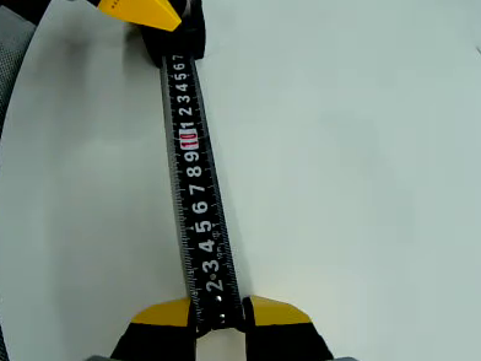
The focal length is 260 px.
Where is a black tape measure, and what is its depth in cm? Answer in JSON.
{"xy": [204, 243], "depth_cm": 12.2}
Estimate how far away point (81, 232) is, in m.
0.141
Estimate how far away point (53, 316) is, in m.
0.123
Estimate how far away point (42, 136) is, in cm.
16.7
